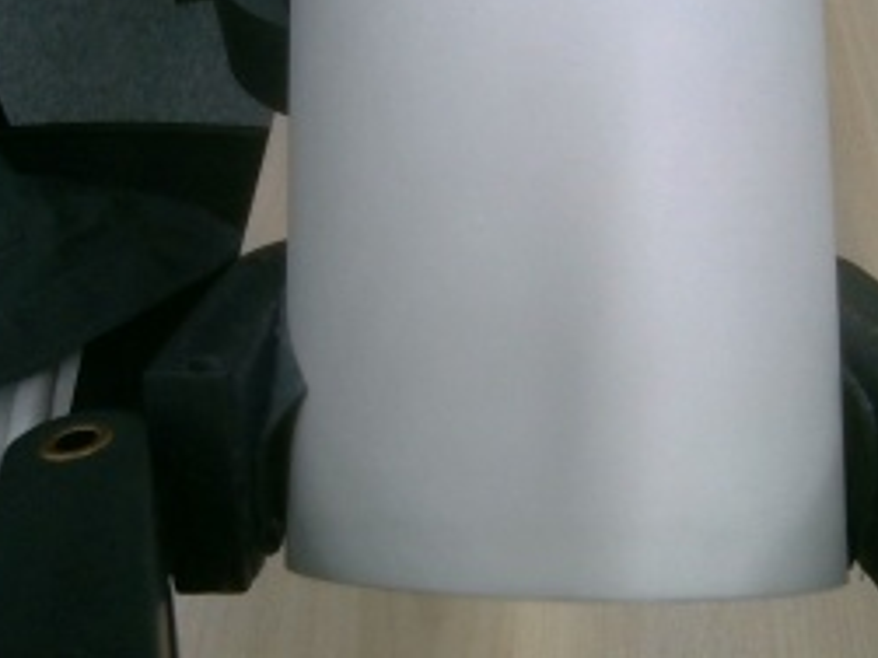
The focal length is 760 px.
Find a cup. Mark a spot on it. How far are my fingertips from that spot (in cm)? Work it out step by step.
Where the fingertips would meet: pixel (523, 282), depth ≈ 11.2 cm
Cup: pixel (564, 169), depth ≈ 6.8 cm
Ahead = object depth − fingertip depth = 6.8 − 11.2 = -4.4 cm
Right of the fingertips ≈ 0.0 cm
Down from the fingertips ≈ -1.3 cm
Straight-line distance = √(ahead² + right² + down²) = √((-4.4)² + 0.0² + (-1.3)²) = 4.6 cm
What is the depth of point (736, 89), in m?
0.072
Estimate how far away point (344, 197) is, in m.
0.075
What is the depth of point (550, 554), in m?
0.067
